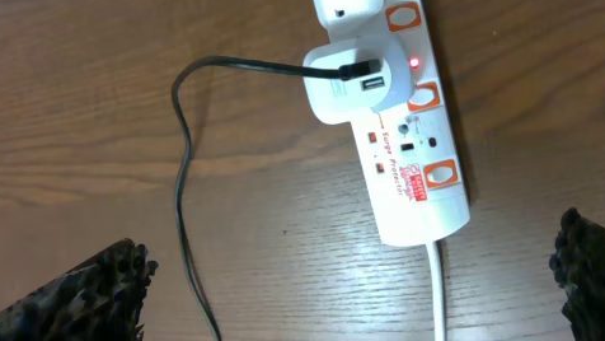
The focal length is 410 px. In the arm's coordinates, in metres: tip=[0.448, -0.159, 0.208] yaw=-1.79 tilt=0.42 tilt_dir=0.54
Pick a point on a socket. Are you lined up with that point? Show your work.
Socket: at (404, 99)
Going straight down, the gripper lands at: (419, 127)
Gap right in the picture ≈ -0.007 m
Gap up in the picture ≈ 0.020 m
Picture right, in the arm's axes = (cos(yaw), sin(yaw)) = (cos(-1.79), sin(-1.79)) = (-0.217, -0.976)
Picture up, in the arm's axes = (-sin(yaw), cos(yaw)) = (0.976, -0.217)
Move = gap right × picture right + gap up × picture up = -0.007 × (-0.217, -0.976) + 0.020 × (0.976, -0.217) = (0.021, 0.002) m
Goal = tip + move = (0.448, -0.159) + (0.021, 0.002) = (0.469, -0.157) m
Distance to move = √(0.021² + 0.002²) = 0.021 m
Lined up (within 0.02 m)? 0.021 ≥ 0.02, so no
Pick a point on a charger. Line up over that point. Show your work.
Charger: at (187, 139)
Going straight down, the gripper lands at: (419, 127)
Gap right in the picture ≈ -0.204 m
Gap up in the picture ≈ -0.027 m
Picture right, in the arm's axes = (cos(yaw), sin(yaw)) = (cos(-1.79), sin(-1.79)) = (-0.217, -0.976)
Picture up, in the arm's axes = (-sin(yaw), cos(yaw)) = (0.976, -0.217)
Move = gap right × picture right + gap up × picture up = -0.204 × (-0.217, -0.976) + (-0.027) × (0.976, -0.217) = (0.018, 0.205) m
Goal = tip + move = (0.448, -0.159) + (0.018, 0.205) = (0.466, 0.046) m
Distance to move = √(0.018² + 0.205²) = 0.206 m
Lined up before moving (within 0.02 m)? 0.206 ≥ 0.02, so no
